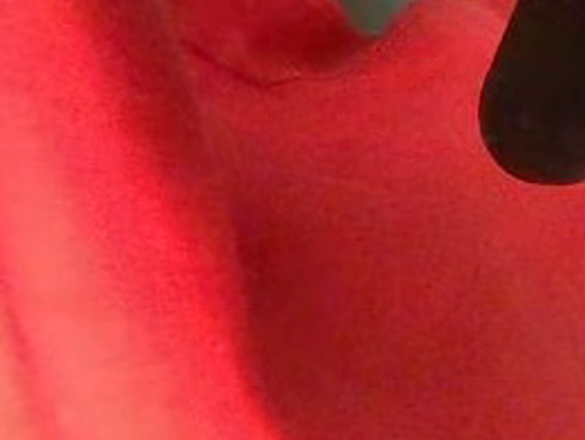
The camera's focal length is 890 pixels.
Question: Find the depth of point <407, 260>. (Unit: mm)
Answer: approximately 114 mm

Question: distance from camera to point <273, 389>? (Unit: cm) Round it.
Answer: approximately 8 cm

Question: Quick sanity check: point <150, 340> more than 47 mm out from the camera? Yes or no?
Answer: yes

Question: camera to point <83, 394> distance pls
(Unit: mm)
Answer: approximately 72 mm

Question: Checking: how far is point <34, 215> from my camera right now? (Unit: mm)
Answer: approximately 68 mm

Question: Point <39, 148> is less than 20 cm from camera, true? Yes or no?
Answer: yes

